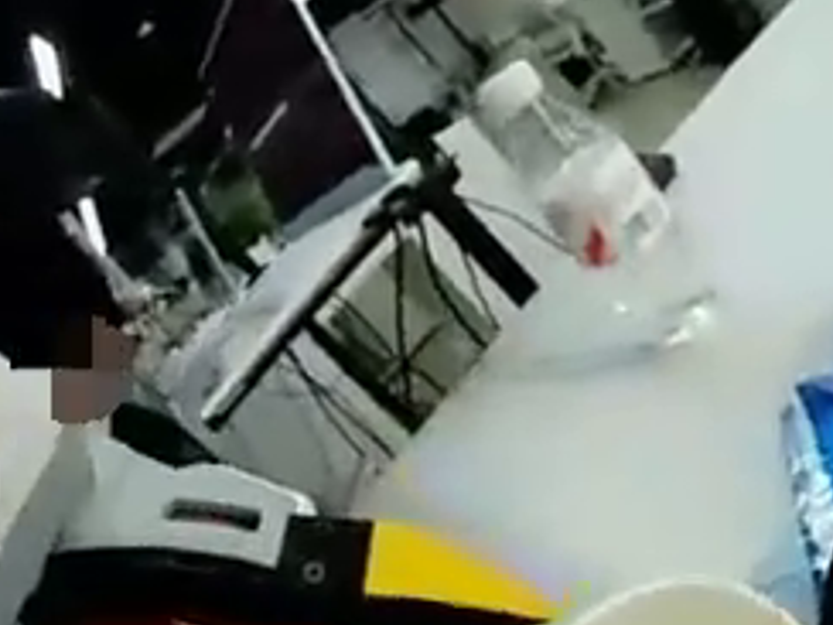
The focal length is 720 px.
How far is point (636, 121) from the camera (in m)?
3.547
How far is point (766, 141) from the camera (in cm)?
52.2
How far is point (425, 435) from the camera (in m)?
0.556
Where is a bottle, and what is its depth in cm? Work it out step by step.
Position in the image: (595, 189)
Edge pixels: (555, 229), (642, 169)
Size in pixels = √((642 - 555)² + (229 - 169)²) = 106 px
True size ≈ 5.6 cm
Distance = focal length × true size / size in pixels = 720 × 5.6 / 106 = 38.0 cm
